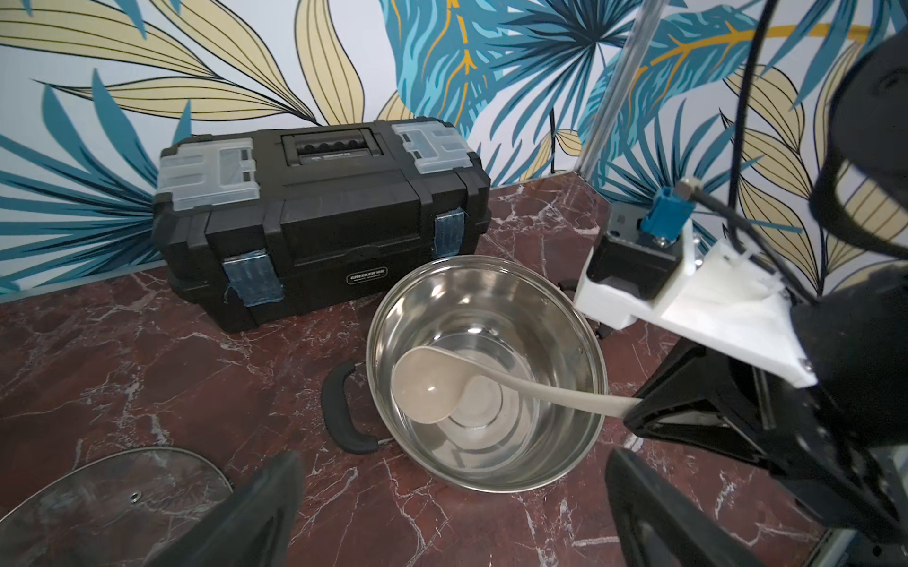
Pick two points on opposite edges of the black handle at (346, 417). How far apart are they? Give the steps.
Real size ≈ 7.6 cm
Endpoints: (332, 370), (358, 454)
Size in pixels = sqrt((358 - 332)^2 + (454 - 370)^2) = 88 px
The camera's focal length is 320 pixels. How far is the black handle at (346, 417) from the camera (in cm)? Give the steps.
Distance from the camera = focal length * real size / size in pixels = 320 * 7.6 / 88 = 27.6 cm
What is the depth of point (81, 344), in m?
0.411
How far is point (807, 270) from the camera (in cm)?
54.6
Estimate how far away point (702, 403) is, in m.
0.158
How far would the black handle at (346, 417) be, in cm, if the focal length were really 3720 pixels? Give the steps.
Distance from the camera = focal length * real size / size in pixels = 3720 * 7.6 / 88 = 321.3 cm
